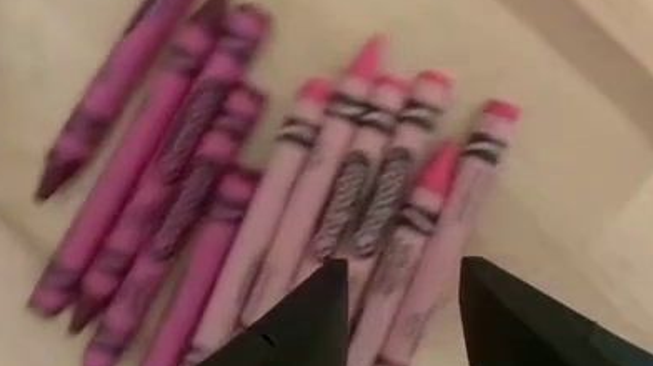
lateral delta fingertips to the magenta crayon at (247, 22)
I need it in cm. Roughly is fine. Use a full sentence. The lateral offset of the magenta crayon at (247, 22) from the gripper fingertips is 4cm left.
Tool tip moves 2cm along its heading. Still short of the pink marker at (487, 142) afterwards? yes
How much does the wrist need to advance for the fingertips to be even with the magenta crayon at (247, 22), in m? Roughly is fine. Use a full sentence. Ignoring sideways offset, the magenta crayon at (247, 22) is ahead of the fingertips along the approach axis by 0.04m.
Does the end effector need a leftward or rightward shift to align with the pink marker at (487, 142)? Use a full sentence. Measured against the claw, the pink marker at (487, 142) lies right.
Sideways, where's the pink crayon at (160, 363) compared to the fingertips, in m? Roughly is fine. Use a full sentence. The sideways correction needed to align the end effector with the pink crayon at (160, 363) is 0.06m left.
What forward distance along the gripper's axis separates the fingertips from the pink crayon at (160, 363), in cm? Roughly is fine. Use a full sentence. Along where the gripper points, the separation between its tips and the pink crayon at (160, 363) is 1cm.
